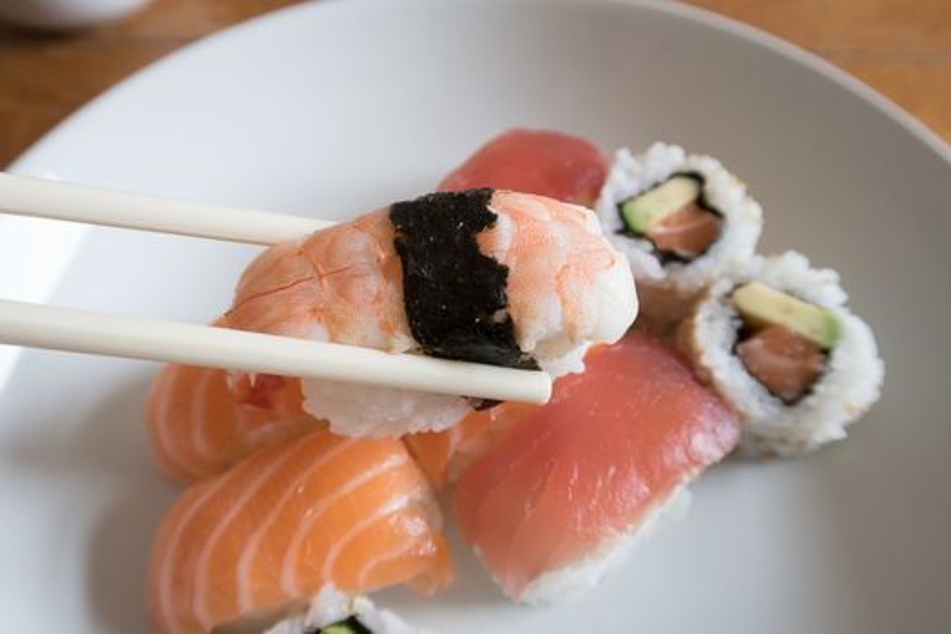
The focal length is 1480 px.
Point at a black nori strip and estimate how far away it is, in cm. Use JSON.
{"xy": [455, 279], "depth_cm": 22.7}
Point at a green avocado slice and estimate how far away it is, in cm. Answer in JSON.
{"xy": [787, 314], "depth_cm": 28.2}
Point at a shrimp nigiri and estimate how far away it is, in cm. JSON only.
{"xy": [441, 296], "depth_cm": 22.7}
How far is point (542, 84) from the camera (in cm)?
32.2
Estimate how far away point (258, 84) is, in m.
0.316
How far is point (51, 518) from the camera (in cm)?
26.9
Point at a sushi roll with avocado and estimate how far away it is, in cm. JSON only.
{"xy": [785, 354], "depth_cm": 28.2}
